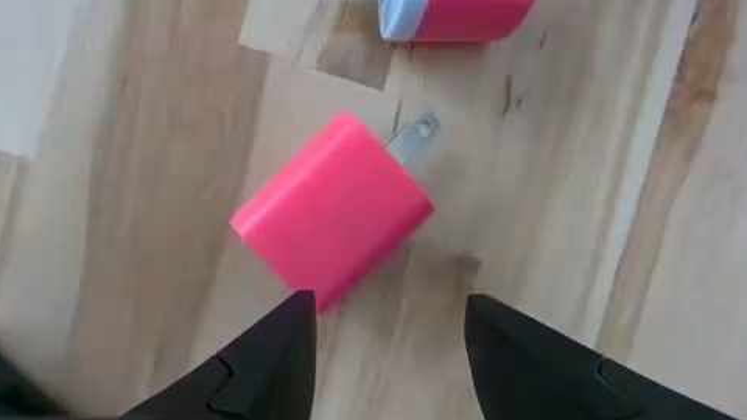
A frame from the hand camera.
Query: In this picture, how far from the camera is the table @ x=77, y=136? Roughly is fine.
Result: Approximately 0.15 m.
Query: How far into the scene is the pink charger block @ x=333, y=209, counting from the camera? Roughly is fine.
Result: 0.12 m from the camera.
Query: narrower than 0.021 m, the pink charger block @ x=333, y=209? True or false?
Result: False.
